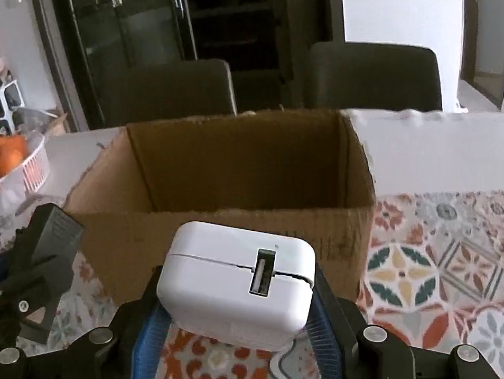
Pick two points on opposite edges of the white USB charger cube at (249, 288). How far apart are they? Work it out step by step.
Real size: about 4.1 cm
Endpoints: (161, 274), (311, 299)
Size in pixels = sqrt((311 - 161)^2 + (299 - 274)^2) = 152 px
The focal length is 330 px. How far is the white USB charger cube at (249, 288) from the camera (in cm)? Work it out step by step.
Distance = focal length * real size / size in pixels = 330 * 4.1 / 152 = 8.9 cm
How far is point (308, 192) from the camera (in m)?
0.351
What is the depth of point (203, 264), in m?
0.086
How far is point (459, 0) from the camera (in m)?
1.034
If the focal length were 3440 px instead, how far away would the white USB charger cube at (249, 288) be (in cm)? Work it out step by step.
Distance = focal length * real size / size in pixels = 3440 * 4.1 / 152 = 92.8 cm
